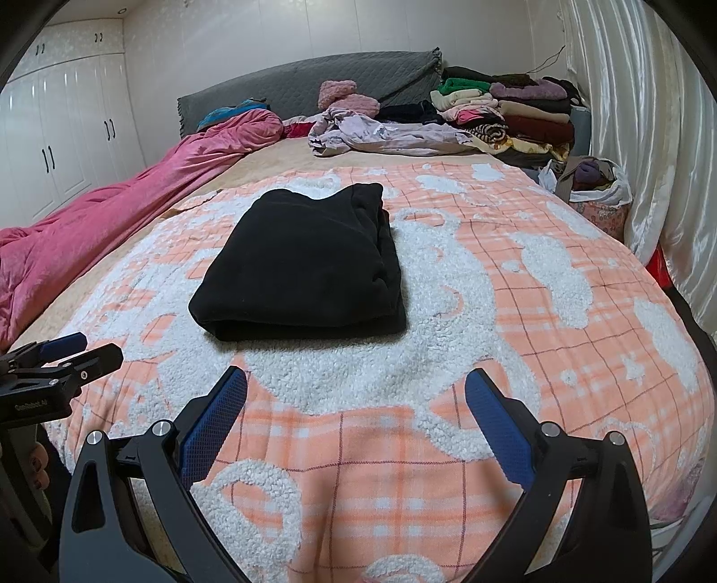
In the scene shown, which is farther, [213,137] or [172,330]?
[213,137]

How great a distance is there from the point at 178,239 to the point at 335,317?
1.360 ft

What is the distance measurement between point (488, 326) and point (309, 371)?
0.152 metres

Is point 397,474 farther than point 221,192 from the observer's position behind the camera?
No

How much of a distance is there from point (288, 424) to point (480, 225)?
1.144 feet

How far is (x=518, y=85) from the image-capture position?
1146 mm

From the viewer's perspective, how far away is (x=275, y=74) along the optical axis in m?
1.526

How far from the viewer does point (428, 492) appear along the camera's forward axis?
0.132 meters

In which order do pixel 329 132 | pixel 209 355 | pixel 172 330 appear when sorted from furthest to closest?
pixel 329 132 → pixel 172 330 → pixel 209 355

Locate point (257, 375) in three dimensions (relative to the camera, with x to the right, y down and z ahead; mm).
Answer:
(-80, 65, 205)

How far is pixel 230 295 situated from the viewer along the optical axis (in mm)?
214

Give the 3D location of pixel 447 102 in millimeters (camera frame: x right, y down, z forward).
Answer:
(560, -1184, 1316)

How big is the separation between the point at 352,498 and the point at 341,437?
0.043m

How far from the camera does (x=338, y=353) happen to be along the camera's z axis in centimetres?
21.5

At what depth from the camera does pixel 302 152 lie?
0.998 m

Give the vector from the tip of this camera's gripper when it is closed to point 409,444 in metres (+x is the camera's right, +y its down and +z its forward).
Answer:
(0.033, 0.059, 0.026)

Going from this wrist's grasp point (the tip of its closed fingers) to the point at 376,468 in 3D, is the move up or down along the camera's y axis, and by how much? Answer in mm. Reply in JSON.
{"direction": "down", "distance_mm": 72}

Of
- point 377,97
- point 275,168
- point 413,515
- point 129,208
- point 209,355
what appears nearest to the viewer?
point 413,515

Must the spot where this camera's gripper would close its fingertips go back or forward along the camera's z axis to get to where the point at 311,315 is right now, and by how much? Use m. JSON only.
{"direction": "forward", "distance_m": 0.078}

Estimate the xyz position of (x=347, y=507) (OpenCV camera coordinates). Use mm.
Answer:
(-5, 128, 129)

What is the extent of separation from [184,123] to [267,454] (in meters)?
2.602

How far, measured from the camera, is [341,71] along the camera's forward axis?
1.518m

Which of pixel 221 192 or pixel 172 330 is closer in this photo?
pixel 172 330

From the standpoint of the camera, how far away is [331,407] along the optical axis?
0.596 ft

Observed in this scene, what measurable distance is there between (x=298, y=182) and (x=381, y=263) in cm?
46.8

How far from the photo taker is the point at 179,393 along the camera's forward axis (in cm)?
19.2

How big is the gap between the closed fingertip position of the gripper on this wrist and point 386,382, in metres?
0.070
